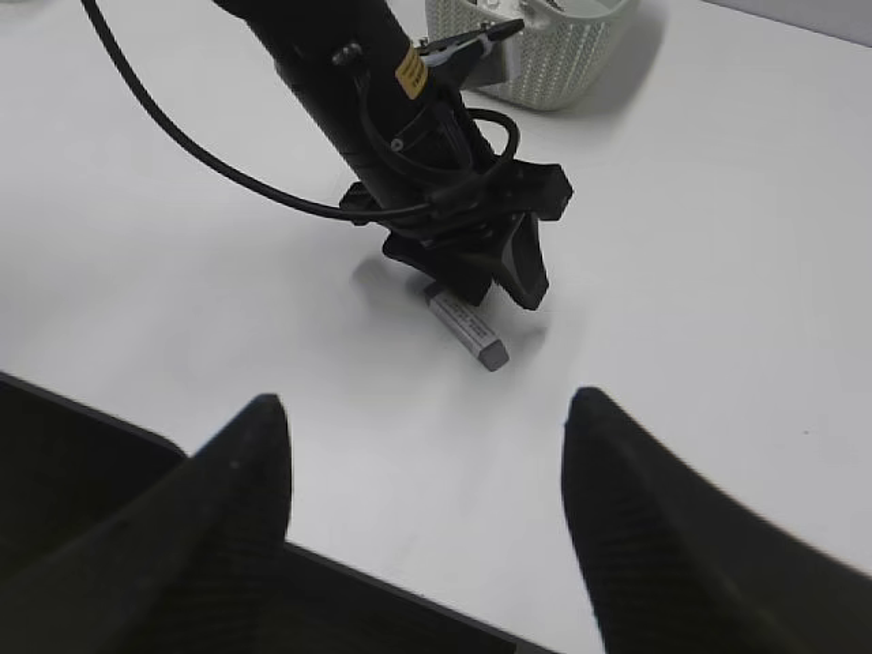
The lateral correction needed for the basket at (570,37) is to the right.
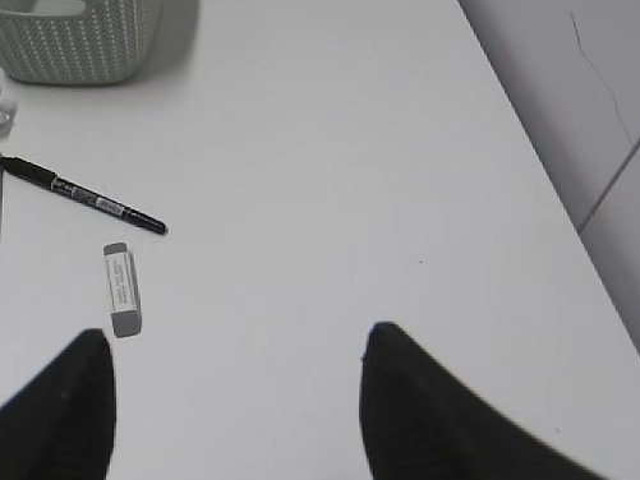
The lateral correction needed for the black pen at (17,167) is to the left.
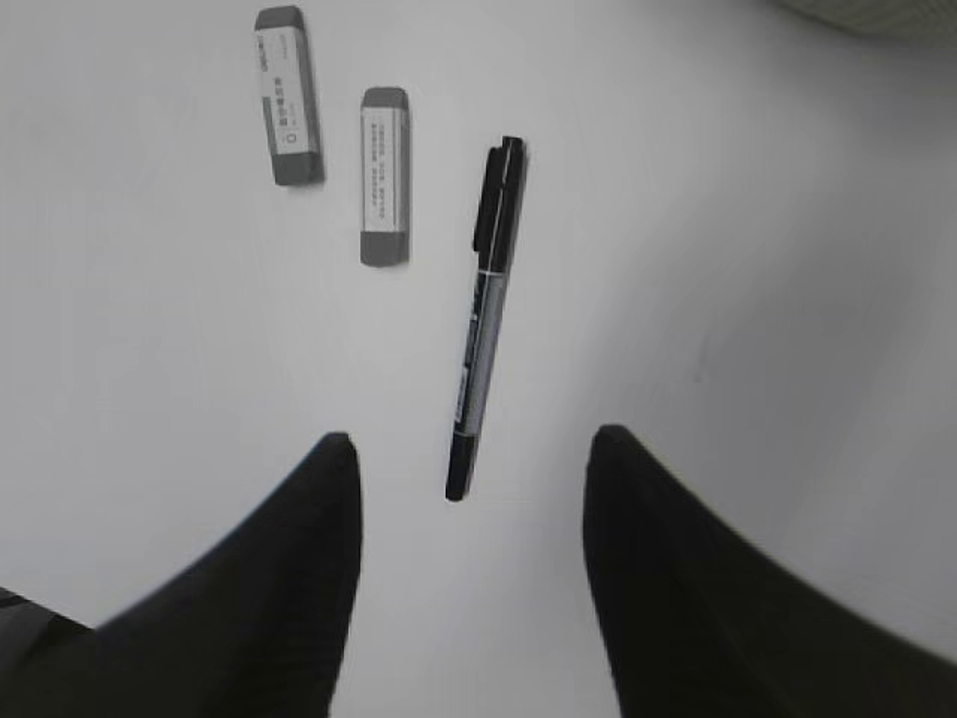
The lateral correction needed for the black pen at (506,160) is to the right.
